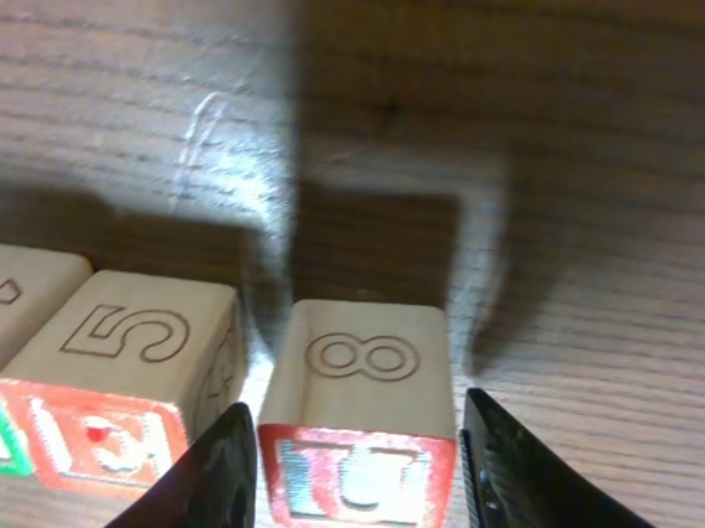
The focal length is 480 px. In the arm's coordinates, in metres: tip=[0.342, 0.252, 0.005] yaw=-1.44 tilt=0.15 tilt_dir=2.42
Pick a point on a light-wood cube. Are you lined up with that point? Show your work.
Light-wood cube: at (357, 431)
Spot straight below the gripper: (344, 436)
Gap right in the picture: about 0.004 m
Gap up in the picture: about 0.020 m
Picture right, in the arm's axes = (cos(yaw), sin(yaw)) = (cos(-1.44), sin(-1.44)) = (0.130, -0.991)
Picture up, in the arm's axes = (-sin(yaw), cos(yaw)) = (0.991, 0.130)
Move = gap right * picture right + gap up * picture up = 0.004 * (0.130, -0.991) + 0.020 * (0.991, 0.130) = (0.020, -0.001) m
New position = tip + move = (0.342, 0.252) + (0.020, -0.001) = (0.362, 0.251) m
Distance to move = sqrt(0.020^2 + (-0.001)^2) = 0.02002 m
Lined up (within 0.02 m)? 0.02002 >= 0.02, so no
